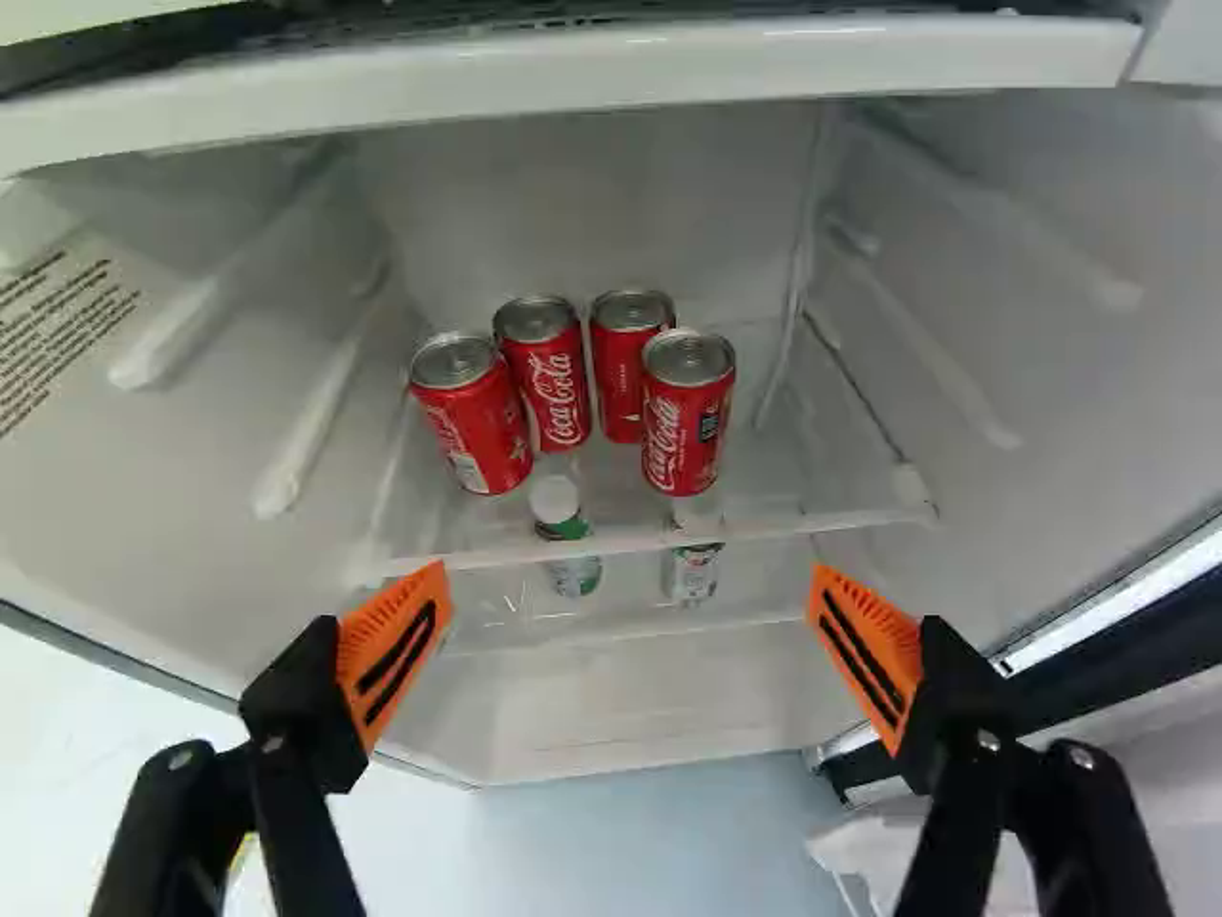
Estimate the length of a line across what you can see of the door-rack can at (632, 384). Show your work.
True size ≈ 10.5 cm
Edge pixels: (632, 291), (632, 442)
Size in pixels = 442 - 291 = 151 px
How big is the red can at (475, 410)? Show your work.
True size ≈ 10.9 cm
Edge pixels: (437, 335), (514, 486)
Size in pixels = √((514 - 437)² + (486 - 335)²) = 169 px
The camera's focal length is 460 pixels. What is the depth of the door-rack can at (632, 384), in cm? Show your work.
Depth = focal length · true size / size in pixels = 460 · 10.5 / 151 = 32.0 cm
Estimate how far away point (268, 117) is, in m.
0.122
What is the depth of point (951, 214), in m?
0.266
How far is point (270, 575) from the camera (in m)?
0.231
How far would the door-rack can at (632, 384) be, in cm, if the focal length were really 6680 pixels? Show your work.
Depth = focal length · true size / size in pixels = 6680 · 10.5 / 151 = 464.5 cm
